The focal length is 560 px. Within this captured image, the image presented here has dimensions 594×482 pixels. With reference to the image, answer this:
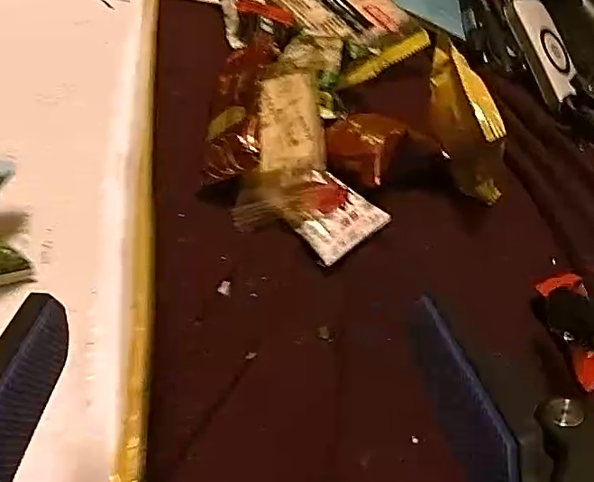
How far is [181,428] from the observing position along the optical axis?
181mm

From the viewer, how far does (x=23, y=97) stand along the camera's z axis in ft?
0.775

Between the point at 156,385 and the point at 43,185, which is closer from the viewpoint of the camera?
the point at 156,385

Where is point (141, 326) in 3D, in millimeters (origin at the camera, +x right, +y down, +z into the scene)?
(-45, 26, 159)

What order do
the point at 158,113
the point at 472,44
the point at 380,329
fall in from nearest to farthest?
the point at 380,329 < the point at 158,113 < the point at 472,44

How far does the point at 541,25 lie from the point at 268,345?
0.331m

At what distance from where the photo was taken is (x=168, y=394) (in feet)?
0.613

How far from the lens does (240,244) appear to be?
234mm

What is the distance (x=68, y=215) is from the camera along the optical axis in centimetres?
21.1

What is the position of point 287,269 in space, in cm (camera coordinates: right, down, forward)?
(-0.4, 1.2, 23.4)

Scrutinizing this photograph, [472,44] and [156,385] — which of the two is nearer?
[156,385]

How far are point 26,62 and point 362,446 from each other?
23.8cm

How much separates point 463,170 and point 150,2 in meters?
0.189

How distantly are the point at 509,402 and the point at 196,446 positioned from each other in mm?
124

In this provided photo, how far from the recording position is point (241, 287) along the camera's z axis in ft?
0.727

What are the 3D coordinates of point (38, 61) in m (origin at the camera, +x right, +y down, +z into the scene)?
(-0.132, -0.089, 0.252)

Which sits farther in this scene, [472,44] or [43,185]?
[472,44]

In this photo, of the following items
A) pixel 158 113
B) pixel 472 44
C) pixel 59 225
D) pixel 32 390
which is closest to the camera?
pixel 32 390

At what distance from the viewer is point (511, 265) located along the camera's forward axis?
10.98 inches

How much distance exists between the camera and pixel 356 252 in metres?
0.251

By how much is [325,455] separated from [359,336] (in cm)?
5.4

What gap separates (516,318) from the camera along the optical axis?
10.16 inches

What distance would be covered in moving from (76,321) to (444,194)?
0.649ft
